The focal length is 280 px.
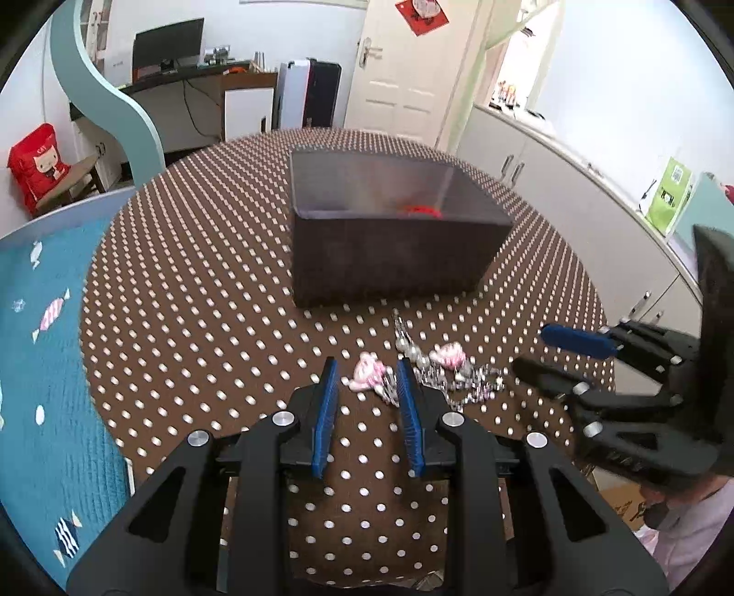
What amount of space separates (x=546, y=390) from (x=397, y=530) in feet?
0.355

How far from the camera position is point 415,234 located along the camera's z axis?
153 millimetres

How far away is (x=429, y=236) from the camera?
158 millimetres

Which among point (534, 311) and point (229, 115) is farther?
point (229, 115)

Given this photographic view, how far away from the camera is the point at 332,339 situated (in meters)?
0.167

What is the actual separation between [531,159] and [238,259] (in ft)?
3.716

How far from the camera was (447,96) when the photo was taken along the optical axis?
185.0 cm

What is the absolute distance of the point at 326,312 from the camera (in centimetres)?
17.7

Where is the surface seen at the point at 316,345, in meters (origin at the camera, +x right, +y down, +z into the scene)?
(-0.030, 0.029, 0.160)

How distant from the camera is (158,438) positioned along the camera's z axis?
0.100 m

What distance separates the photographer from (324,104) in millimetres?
1408

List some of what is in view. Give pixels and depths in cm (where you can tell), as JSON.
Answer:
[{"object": "polka-dot table", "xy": [206, 298], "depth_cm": 16.5}, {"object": "teal quilt", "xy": [46, 366]}, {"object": "dark brown box", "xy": [390, 256], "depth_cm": 16.3}, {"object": "pearl strand", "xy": [408, 348]}]

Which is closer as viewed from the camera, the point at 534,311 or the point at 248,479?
the point at 248,479

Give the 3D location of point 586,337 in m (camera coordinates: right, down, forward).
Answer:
(0.145, 0.028, 0.145)

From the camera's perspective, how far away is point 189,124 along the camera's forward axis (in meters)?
1.512

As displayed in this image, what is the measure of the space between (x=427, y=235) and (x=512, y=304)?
116mm

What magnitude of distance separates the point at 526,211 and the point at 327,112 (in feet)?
5.122

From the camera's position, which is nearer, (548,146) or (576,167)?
(576,167)
